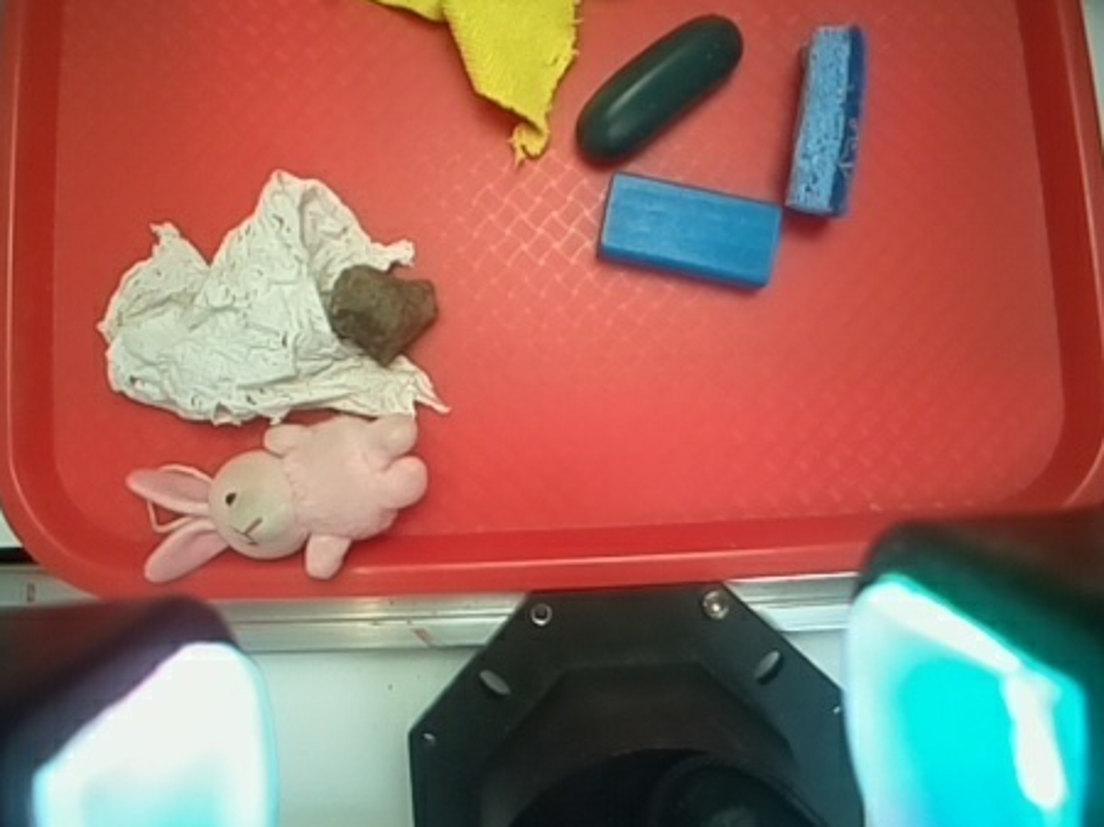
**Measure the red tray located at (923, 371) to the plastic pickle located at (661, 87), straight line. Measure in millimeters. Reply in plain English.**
The distance of the red tray located at (923, 371) from the plastic pickle located at (661, 87) is about 141 mm.

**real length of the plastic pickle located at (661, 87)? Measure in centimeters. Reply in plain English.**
Lengthwise, the plastic pickle located at (661, 87) comes in at around 7.2 cm.

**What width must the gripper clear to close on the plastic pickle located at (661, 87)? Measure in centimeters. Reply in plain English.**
The real-world width of the plastic pickle located at (661, 87) is close to 2.7 cm.

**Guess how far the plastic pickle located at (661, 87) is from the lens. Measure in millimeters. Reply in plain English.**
In camera coordinates, the plastic pickle located at (661, 87) has a depth of 285 mm.

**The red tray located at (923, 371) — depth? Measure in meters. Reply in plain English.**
The camera is separated from the red tray located at (923, 371) by 0.295 m.

